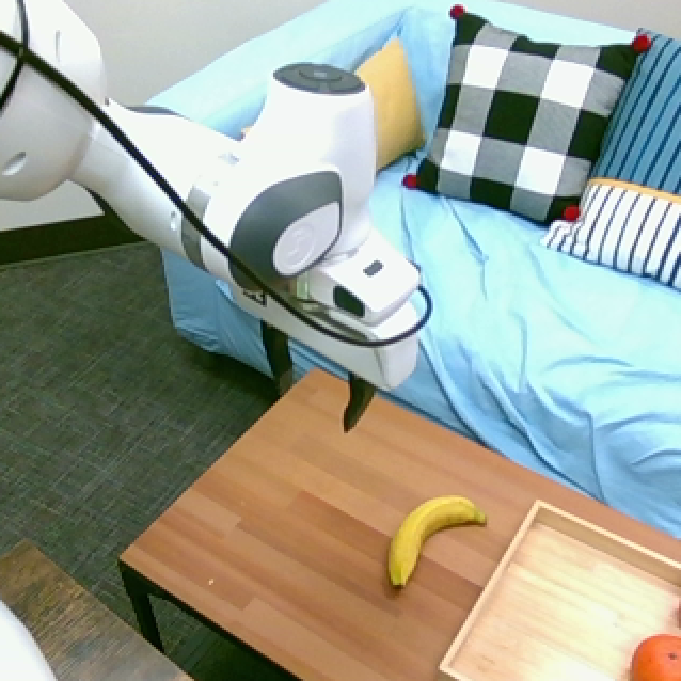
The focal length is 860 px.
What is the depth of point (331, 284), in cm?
71.8
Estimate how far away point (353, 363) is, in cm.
80.3
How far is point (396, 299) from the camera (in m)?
0.715
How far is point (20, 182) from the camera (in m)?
0.420
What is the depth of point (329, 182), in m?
0.625
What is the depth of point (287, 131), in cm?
61.5
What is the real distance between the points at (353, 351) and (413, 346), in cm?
5.6
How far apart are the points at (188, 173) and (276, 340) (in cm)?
26.9
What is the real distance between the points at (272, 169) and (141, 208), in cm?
11.1
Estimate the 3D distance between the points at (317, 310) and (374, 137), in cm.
17.3
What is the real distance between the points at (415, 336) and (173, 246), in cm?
22.7
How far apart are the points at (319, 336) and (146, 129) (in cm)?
25.3
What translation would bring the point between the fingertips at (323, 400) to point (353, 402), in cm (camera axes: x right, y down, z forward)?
2.8, 0.4, -5.6
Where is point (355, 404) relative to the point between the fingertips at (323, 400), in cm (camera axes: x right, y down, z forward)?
3.0, 0.6, -5.6
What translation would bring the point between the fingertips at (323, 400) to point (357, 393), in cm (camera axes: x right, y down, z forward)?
3.1, -0.4, -6.9
